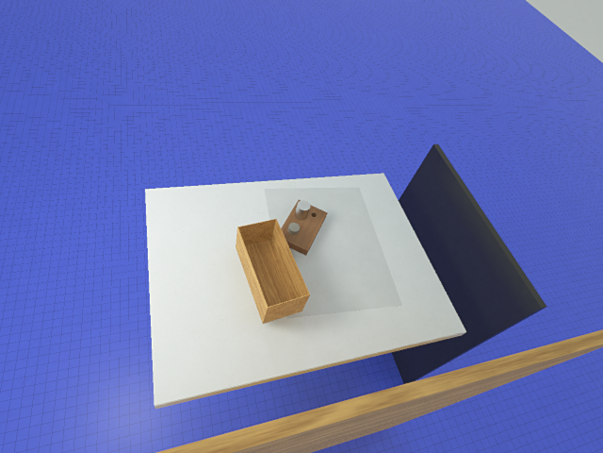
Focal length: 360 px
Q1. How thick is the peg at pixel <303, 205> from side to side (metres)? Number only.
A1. 0.037

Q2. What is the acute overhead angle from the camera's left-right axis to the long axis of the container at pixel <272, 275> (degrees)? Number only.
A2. 67

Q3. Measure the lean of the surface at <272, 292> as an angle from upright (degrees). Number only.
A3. 90

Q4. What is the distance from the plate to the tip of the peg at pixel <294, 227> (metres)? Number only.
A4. 0.017

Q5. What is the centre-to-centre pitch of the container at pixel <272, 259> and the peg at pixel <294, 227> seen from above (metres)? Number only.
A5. 0.158

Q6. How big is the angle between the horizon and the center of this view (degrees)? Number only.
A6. 52

